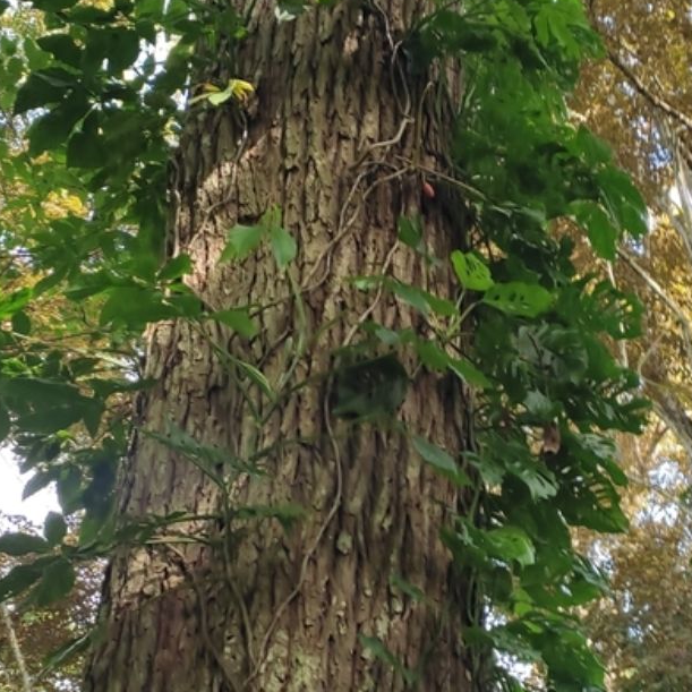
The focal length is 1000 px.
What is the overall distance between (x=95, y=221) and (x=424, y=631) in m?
1.02

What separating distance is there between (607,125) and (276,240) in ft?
21.1

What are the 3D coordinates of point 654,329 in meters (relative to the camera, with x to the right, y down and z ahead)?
(2.43, -0.13, 7.79)

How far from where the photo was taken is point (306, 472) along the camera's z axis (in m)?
1.15

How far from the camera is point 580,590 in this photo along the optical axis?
1.39m

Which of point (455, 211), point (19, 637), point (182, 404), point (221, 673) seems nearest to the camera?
point (221, 673)

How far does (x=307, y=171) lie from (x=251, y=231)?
0.76ft

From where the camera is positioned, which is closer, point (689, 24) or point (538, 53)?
point (538, 53)

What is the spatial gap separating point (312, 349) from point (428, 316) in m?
0.18

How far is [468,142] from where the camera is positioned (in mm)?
1513

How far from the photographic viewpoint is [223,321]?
3.70 ft

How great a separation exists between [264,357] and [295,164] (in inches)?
12.2

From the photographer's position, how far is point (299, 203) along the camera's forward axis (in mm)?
1356

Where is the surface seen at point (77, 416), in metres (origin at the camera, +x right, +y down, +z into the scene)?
(-0.30, 0.08, 1.12)

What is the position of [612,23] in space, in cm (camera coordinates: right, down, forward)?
(177, -212, 682)

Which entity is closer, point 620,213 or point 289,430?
point 289,430

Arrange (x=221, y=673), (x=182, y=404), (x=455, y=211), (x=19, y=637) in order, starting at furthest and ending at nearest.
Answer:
(x=19, y=637) → (x=455, y=211) → (x=182, y=404) → (x=221, y=673)

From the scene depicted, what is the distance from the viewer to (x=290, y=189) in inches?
54.2

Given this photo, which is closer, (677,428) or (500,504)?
(500,504)

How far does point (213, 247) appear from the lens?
135 cm

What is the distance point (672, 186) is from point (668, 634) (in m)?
3.63

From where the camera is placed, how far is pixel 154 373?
130cm

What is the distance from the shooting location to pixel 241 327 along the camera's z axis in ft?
3.70
